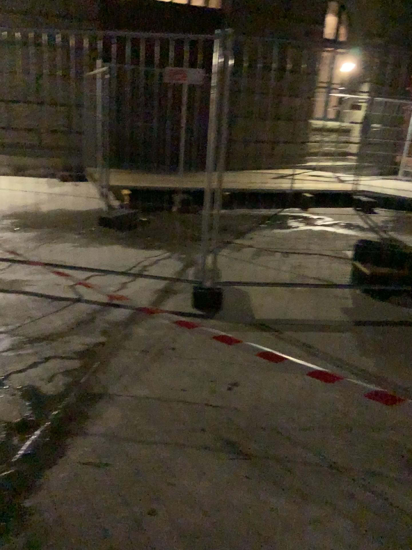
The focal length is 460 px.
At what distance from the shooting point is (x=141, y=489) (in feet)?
5.76

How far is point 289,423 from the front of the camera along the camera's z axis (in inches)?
87.2

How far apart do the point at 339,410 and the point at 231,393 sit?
0.56 meters

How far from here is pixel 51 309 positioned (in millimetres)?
3295

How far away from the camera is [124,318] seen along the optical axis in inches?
128

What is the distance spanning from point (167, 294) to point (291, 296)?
3.35 ft

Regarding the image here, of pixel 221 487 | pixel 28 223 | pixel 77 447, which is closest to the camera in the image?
pixel 221 487

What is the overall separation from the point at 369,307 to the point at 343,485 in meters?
2.03

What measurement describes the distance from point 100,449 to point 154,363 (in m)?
0.77

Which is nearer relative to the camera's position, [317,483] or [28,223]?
[317,483]

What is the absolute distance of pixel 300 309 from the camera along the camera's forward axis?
11.7ft

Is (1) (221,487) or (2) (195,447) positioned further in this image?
(2) (195,447)

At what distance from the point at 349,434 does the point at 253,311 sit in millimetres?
1470

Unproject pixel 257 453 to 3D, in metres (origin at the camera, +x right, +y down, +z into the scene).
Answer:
(0.23, 0.81, 2.00)

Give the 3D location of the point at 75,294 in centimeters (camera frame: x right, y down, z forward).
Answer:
(-102, 20, 359)

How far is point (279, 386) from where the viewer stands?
8.28 ft

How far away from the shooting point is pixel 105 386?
2.43 m

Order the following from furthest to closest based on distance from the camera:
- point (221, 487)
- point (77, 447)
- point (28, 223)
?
point (28, 223), point (77, 447), point (221, 487)

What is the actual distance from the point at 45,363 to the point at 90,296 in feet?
3.41

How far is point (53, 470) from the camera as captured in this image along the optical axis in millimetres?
1830

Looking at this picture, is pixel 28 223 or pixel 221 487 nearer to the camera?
pixel 221 487

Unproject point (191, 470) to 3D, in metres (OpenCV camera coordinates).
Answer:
(-0.06, 0.82, 1.87)

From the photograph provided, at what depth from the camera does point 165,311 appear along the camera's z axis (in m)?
3.39
